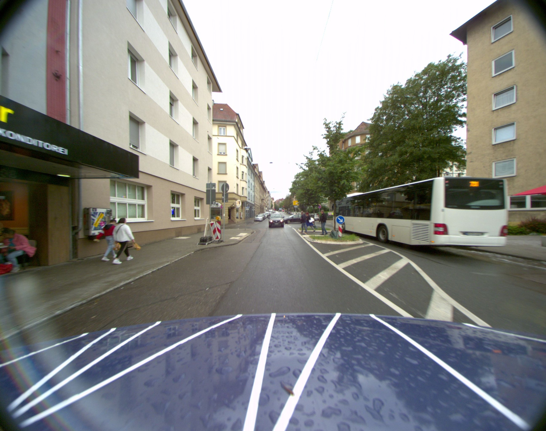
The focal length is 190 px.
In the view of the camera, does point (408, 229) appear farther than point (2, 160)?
Yes

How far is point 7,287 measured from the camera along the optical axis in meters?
4.71

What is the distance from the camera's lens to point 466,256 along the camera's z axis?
7841 millimetres

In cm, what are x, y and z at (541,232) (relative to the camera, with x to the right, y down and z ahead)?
(1659, 94, 1188)

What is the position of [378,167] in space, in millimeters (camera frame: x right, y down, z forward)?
(11822, -5712, 21688)

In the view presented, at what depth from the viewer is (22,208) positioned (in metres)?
6.52

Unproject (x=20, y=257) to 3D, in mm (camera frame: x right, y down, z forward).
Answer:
(-7287, 1140, 5506)

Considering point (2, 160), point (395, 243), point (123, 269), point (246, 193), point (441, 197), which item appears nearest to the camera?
point (2, 160)

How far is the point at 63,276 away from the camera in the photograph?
5.60 meters

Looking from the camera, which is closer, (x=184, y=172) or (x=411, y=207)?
(x=411, y=207)

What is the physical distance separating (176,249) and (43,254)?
4.33 metres

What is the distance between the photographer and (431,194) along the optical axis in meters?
8.19

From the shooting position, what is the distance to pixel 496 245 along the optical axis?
20.8 feet

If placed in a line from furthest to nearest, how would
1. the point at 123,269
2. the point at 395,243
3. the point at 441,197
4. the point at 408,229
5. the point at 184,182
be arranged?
the point at 184,182 → the point at 395,243 → the point at 408,229 → the point at 441,197 → the point at 123,269

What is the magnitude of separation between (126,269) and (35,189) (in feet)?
12.1

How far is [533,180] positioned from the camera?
13535 mm

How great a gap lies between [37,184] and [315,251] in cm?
977

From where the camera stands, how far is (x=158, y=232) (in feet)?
37.9

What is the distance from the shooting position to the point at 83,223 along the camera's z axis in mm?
6981

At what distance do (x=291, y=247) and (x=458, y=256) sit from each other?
7.05m

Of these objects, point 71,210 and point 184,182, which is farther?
point 184,182

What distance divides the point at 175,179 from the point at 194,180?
2.89 metres

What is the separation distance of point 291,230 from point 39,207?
53.0 feet
